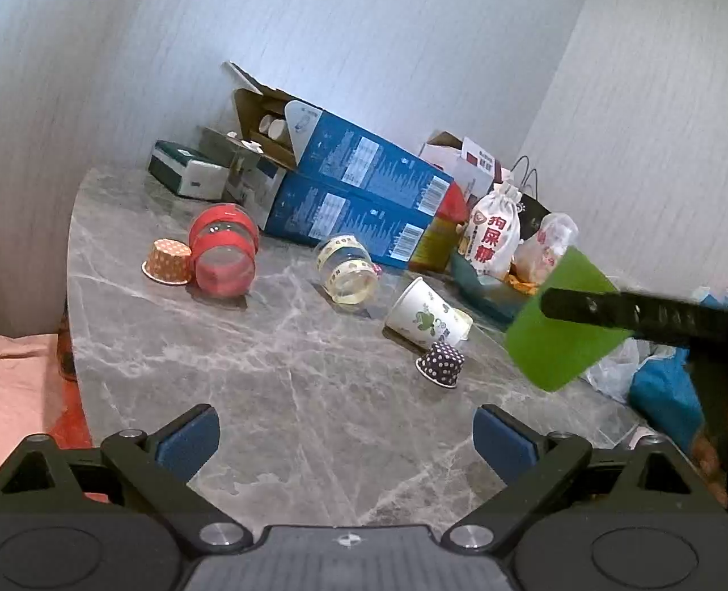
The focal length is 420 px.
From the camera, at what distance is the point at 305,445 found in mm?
251

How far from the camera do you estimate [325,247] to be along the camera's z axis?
19.65 inches

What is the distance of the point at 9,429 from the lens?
1.377ft

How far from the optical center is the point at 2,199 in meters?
0.537

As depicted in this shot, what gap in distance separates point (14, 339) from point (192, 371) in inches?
24.06

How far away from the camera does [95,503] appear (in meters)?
0.058

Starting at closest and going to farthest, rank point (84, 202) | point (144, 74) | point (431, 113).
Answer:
point (84, 202)
point (144, 74)
point (431, 113)

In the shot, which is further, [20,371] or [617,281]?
[617,281]

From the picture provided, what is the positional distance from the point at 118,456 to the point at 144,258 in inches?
13.74

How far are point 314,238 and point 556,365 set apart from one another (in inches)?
19.92

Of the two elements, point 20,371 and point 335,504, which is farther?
point 20,371

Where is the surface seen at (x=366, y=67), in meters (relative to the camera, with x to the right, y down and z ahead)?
(0.010, -0.506, 0.839)

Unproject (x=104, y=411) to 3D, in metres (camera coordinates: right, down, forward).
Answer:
(-0.141, 0.062, 0.193)

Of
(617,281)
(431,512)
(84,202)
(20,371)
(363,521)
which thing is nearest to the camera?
(363,521)

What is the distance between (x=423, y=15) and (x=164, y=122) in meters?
0.637

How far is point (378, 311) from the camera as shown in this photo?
1.741 feet

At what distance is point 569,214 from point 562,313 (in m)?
1.075

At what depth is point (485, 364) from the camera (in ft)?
1.760

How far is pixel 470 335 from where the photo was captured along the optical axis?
2.050 feet

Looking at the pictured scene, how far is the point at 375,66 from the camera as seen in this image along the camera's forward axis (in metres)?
0.850

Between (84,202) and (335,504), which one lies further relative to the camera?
(84,202)

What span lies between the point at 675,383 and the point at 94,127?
1129 millimetres

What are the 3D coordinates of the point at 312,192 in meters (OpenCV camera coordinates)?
(-0.078, -0.157, 0.628)
